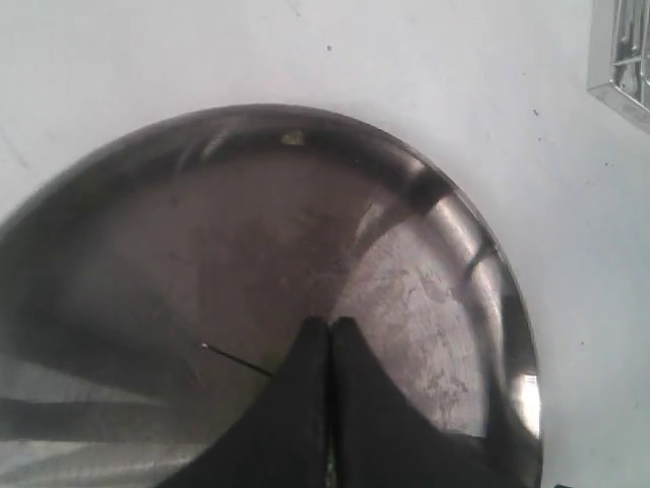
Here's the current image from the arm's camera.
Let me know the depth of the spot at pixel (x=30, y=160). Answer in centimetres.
15.4 cm
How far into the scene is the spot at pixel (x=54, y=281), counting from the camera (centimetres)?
15.1 cm
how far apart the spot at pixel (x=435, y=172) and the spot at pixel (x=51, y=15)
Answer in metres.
0.162 m
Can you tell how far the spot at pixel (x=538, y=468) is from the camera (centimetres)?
24.9 cm
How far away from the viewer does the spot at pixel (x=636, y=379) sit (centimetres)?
31.3 cm
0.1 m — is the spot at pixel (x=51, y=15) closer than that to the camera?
no
